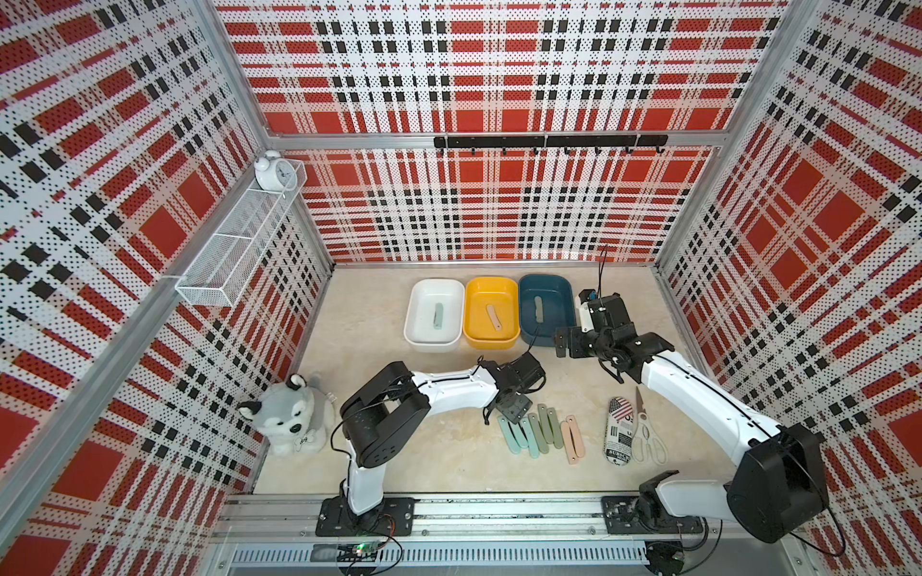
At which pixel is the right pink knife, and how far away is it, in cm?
(575, 453), 82.6 cm
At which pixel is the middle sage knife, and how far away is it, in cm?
(544, 425), 87.1 cm
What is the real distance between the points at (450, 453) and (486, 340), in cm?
30.9
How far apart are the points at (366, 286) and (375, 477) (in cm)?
71.6
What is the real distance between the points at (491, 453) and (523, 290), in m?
0.490
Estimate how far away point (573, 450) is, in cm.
83.3
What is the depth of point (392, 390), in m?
0.529
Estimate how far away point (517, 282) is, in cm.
110.0
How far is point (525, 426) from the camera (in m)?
0.871
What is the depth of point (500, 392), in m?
0.635
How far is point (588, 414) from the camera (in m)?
0.899
